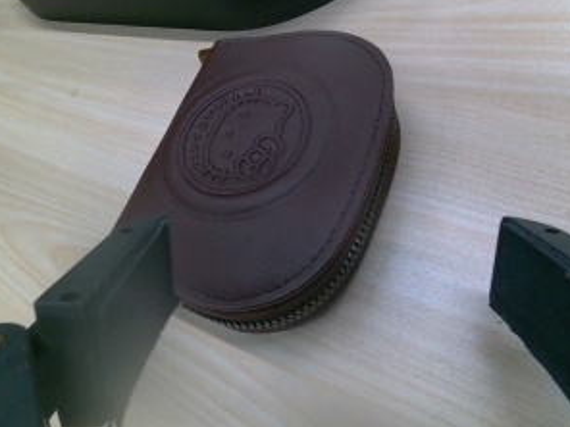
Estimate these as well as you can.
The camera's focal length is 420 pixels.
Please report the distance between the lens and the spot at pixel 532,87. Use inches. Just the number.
5.7
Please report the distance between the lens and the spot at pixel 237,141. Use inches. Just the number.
5.7
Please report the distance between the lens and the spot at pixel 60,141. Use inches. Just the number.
8.7
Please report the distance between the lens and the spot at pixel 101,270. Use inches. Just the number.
2.9
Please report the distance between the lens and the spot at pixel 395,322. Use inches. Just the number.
5.0
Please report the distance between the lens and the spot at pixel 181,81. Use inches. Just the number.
8.2
